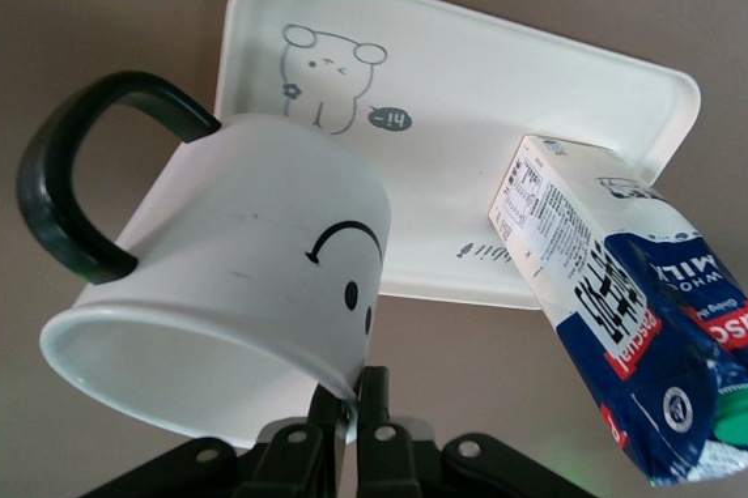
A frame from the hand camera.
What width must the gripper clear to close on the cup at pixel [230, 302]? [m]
0.094 meters
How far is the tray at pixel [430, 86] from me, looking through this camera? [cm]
30.8 centimeters
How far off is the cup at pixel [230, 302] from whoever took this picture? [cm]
11.7 centimeters
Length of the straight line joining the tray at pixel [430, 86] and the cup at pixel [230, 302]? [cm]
22.2 centimeters
